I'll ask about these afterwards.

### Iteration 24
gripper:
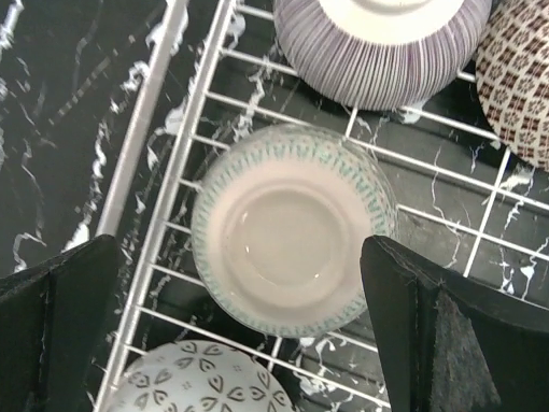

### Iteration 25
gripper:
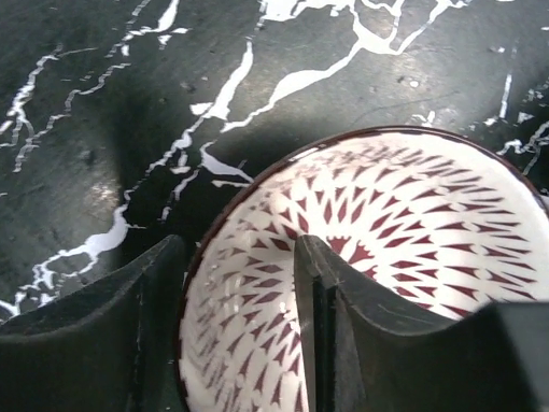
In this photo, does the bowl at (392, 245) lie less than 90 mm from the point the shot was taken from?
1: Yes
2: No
2
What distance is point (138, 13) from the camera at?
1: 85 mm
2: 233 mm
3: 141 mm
3
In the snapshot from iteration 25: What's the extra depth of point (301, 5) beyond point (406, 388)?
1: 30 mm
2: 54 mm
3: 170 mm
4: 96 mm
4
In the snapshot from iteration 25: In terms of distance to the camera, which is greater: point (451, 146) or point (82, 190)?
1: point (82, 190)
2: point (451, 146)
1
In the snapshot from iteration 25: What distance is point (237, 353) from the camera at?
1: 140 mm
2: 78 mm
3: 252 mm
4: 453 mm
1
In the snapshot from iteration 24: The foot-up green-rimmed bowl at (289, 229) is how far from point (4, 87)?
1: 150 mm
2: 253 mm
2
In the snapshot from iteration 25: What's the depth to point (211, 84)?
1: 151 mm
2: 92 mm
1
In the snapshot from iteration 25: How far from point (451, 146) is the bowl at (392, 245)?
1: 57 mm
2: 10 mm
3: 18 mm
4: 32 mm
1
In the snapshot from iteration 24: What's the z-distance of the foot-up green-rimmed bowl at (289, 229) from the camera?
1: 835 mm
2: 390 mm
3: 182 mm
3
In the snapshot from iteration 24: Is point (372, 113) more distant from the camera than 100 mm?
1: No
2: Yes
2
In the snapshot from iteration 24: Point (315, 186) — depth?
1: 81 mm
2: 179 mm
2
